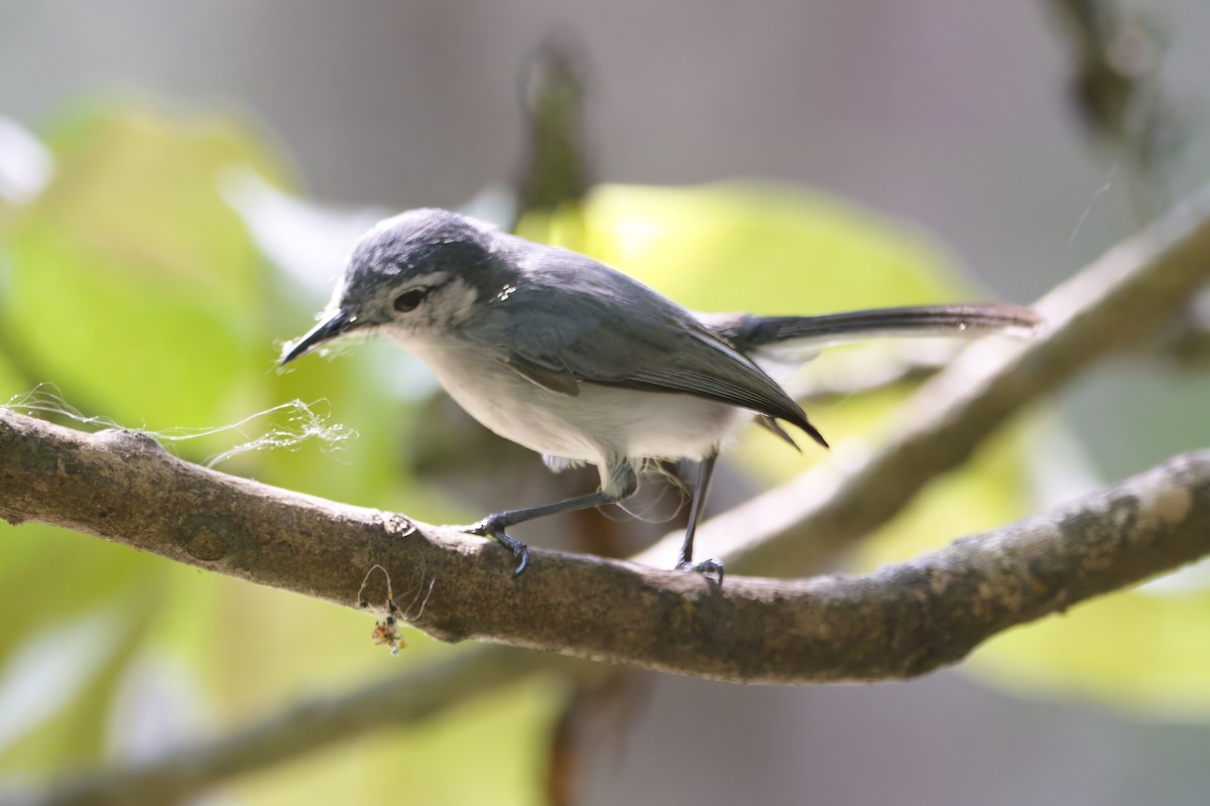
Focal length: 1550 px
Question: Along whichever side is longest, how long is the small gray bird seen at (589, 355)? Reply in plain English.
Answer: It measures roughly 100 millimetres.

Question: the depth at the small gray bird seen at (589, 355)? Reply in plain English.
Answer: I'd say 218 millimetres.

